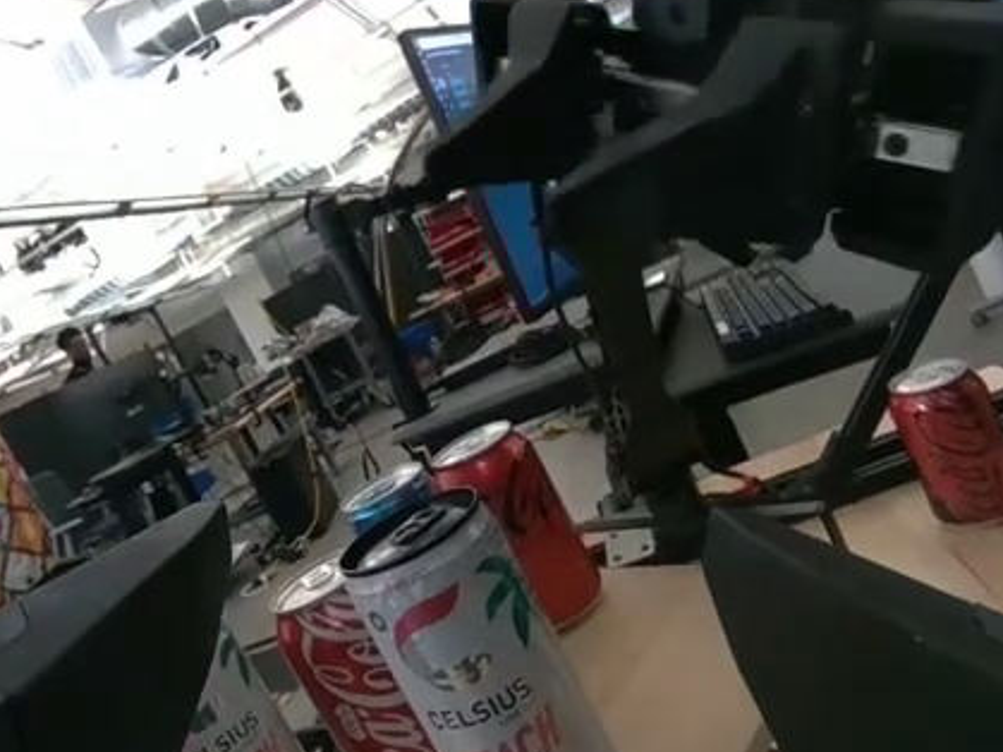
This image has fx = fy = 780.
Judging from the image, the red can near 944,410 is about 5 inches long.
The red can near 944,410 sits 23 inches from the camera.
